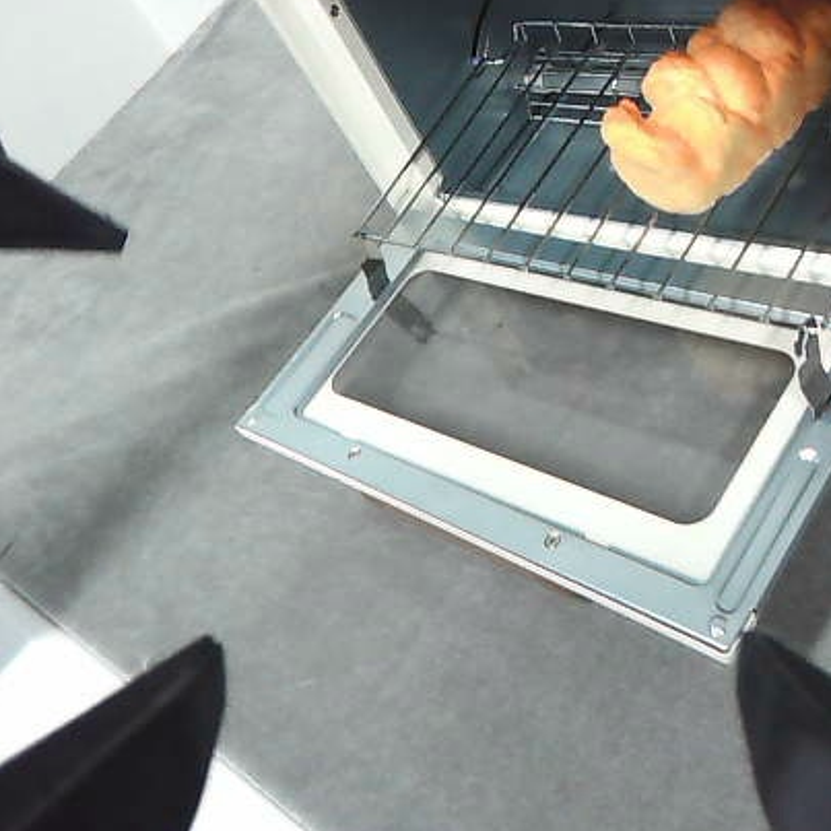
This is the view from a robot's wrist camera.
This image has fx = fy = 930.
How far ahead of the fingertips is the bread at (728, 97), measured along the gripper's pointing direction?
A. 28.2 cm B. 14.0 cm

A

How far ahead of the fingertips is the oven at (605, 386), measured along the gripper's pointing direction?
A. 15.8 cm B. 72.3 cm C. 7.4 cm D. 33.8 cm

D

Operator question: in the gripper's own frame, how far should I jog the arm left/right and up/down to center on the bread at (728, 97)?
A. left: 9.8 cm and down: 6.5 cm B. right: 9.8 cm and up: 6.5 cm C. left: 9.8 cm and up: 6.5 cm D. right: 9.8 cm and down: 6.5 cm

B

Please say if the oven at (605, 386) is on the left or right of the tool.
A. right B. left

A

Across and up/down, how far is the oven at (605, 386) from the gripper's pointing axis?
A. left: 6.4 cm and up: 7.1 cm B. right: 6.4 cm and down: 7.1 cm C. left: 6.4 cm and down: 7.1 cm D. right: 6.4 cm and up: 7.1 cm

B

